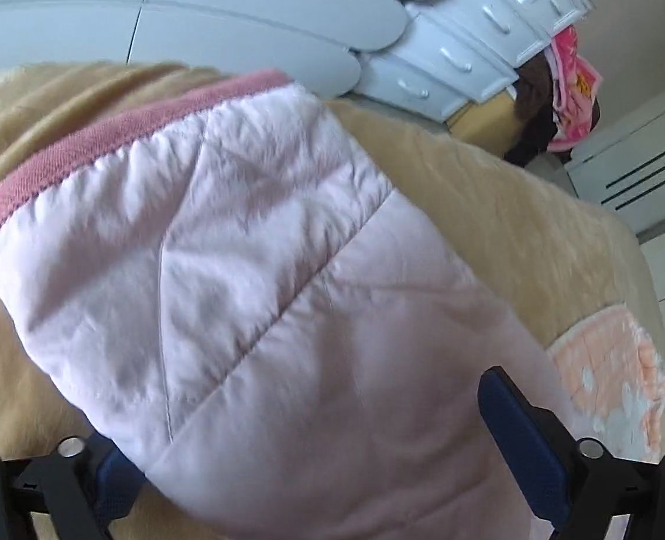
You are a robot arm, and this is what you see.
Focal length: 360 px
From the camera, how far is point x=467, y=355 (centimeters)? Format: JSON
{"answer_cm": 13.0}
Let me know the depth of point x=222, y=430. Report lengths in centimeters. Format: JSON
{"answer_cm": 7.6}
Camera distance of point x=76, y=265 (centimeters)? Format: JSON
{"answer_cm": 7.4}
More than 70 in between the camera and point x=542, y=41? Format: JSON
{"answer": false}
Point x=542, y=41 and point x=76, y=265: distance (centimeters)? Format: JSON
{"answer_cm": 134.5}
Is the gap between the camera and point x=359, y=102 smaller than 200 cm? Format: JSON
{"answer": true}
